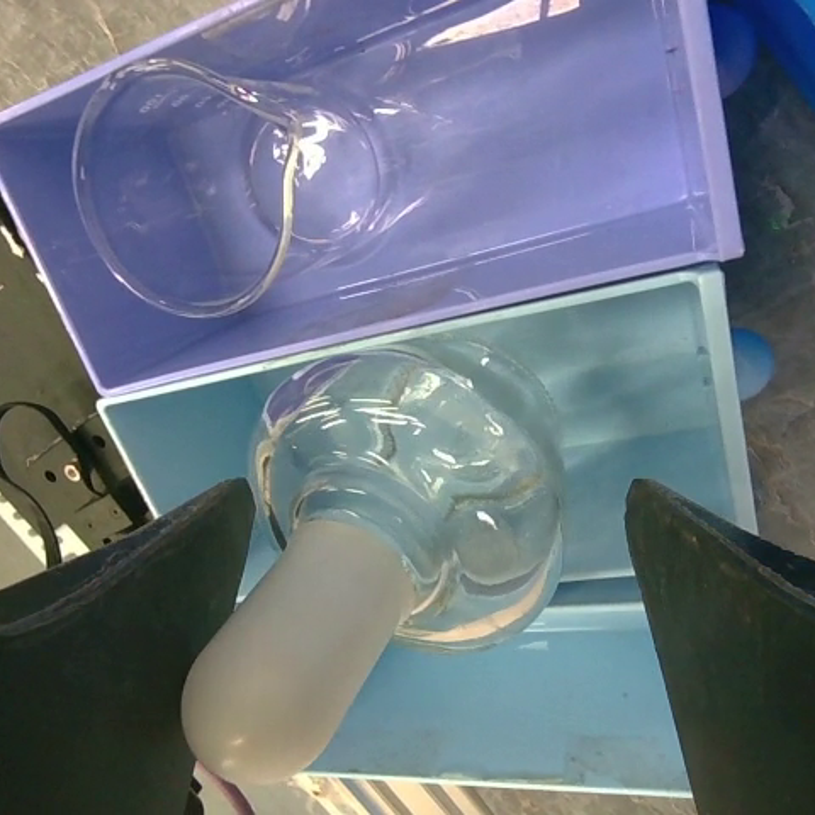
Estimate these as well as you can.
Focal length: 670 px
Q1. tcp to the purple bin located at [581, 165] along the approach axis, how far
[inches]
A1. 3.8 inches

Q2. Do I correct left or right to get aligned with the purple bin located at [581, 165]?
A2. right

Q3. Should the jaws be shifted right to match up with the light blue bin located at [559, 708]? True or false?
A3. true

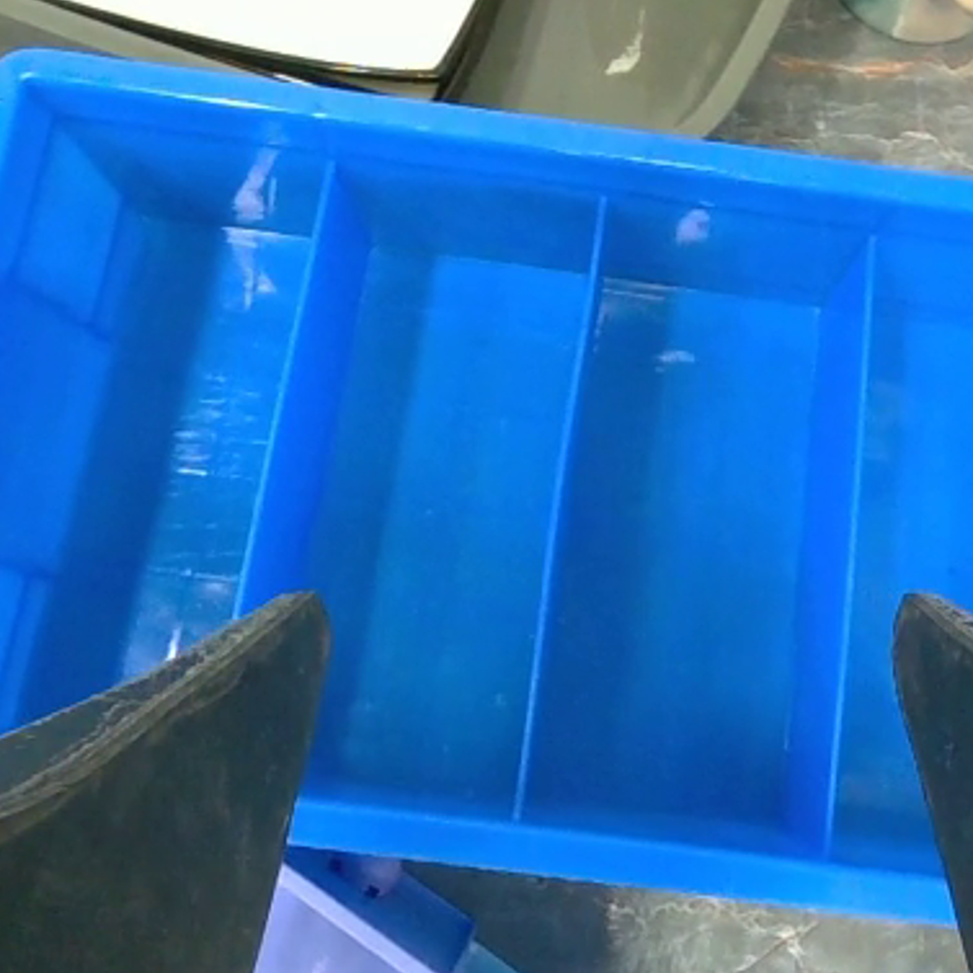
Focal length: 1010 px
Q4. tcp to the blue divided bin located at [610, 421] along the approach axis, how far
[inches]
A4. 6.2 inches

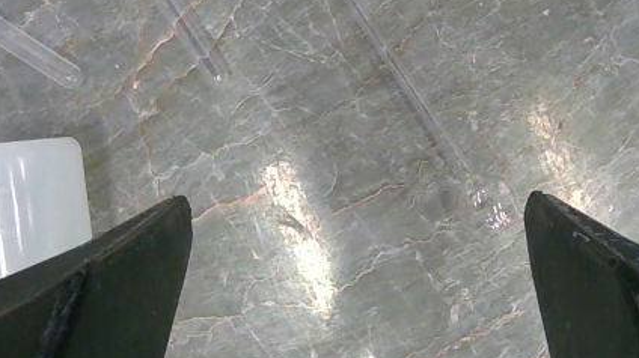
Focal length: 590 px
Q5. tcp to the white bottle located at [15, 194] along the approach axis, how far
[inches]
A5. 2.9 inches

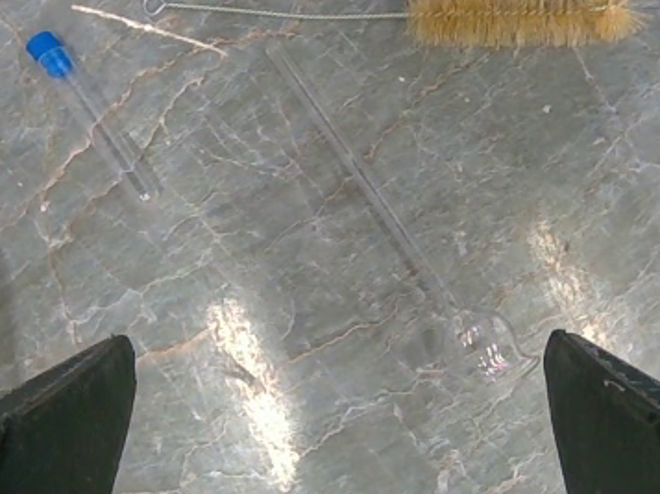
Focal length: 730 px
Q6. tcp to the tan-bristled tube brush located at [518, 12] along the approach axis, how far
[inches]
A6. 7.1 inches

